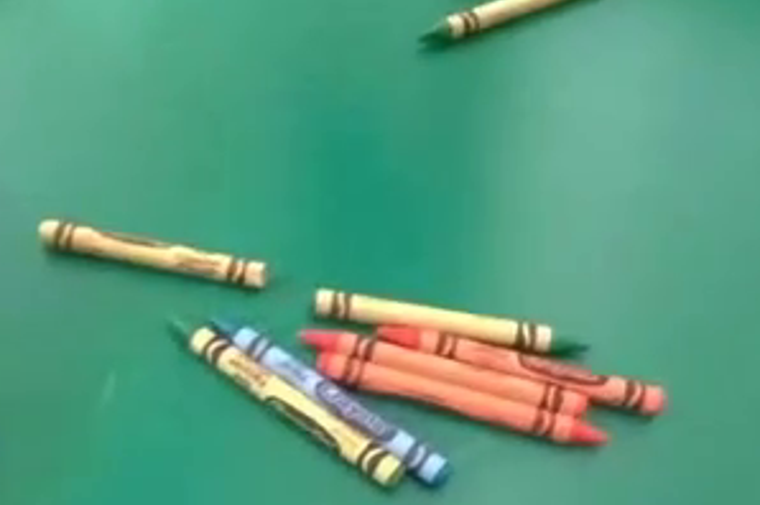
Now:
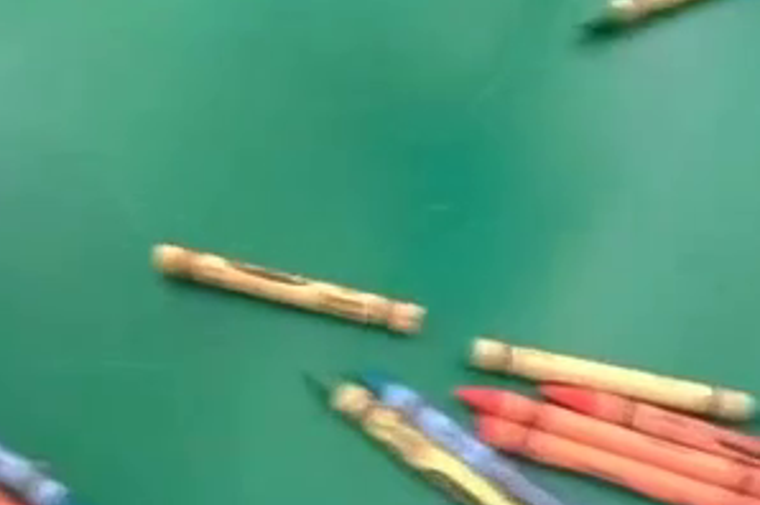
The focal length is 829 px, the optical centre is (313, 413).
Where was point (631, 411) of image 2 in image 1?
[451, 345]
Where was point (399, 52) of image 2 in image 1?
[261, 64]
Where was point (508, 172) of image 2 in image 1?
[352, 157]
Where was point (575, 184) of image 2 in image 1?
[410, 165]
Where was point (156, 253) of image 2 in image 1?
[40, 228]
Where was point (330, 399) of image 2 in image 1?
[187, 342]
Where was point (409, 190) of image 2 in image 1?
[265, 173]
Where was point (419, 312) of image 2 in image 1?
[263, 267]
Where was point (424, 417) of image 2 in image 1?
[268, 354]
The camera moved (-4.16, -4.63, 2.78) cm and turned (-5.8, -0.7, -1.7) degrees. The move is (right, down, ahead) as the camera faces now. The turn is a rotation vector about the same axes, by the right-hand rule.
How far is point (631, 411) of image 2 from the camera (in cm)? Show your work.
Match in image 1: (451, 345)
Lens distortion: small
Without the rotation = (451, 345) rotated by (5.8, 0.7, 1.7) degrees = (467, 264)
Shift in x = 467 - 631 = -164 px
Pixels from centre = 467 - 313 = 154 px
Depth = (focal length × move right - pixels from centre × move ahead) / shift = (829 × (-4.16) - 154 × 2.78) / (-164) = (-3448.64 - 428.12) / (-164) = -3876.76 / (-164) = 23.6 cm
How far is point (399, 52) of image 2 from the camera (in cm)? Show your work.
Match in image 1: (261, 64)
Lens distortion: small
Without the rotation = (261, 64) rotated by (5.8, 0.7, 1.7) degrees = (281, -41)
Shift in x = 281 - 399 = -118 px
Pixels from centre = 281 - 313 = -32 px
Depth = (focal length × move right - pixels from centre × move ahead) / shift = (829 × (-4.16) - (-32) × 2.78) / (-118) = (-3448.64 - (-88.96)) / (-118) = -3359.68 / (-118) = 28.5 cm
